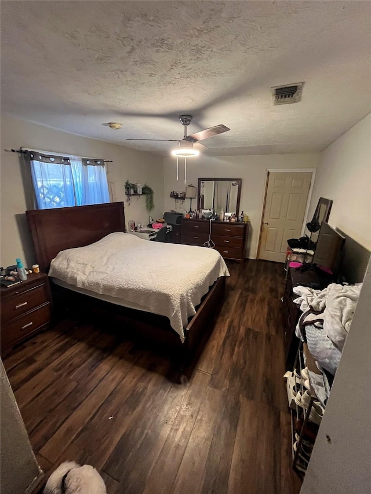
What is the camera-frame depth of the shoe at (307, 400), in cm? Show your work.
Edges: (309, 392), (303, 407)
Real size across the view ≈ 9.6 cm
Apparent size = √((309 − 303)² + (407 − 392)²) = 16 px
Focal length ≈ 200 px
Distance = focal length × real size / apparent size = 200 × 9.6 / 16 = 120.0 cm
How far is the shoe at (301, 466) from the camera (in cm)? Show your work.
Edges: (304, 460), (298, 472)
Real size across the view ≈ 8.3 cm
Apparent size = √((304 − 298)² + (472 − 460)²) = 13 px
Distance = focal length × real size / apparent size = 200 × 8.3 / 13 = 127.7 cm
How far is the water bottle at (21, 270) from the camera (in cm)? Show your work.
Edges: (17, 258), (24, 280)
Real size across the view ≈ 25.2 cm
Apparent size = √((24 − 17)² + (280 − 258)²) = 23 px
Distance = focal length × real size / apparent size = 200 × 25.2 / 23 = 219.1 cm
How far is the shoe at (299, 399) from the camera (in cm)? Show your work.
Edges: (299, 390), (300, 406)
Real size across the view ≈ 10.4 cm
Apparent size = √((300 − 299)² + (406 − 390)²) = 16 px
Distance = focal length × real size / apparent size = 200 × 10.4 / 16 = 130.0 cm
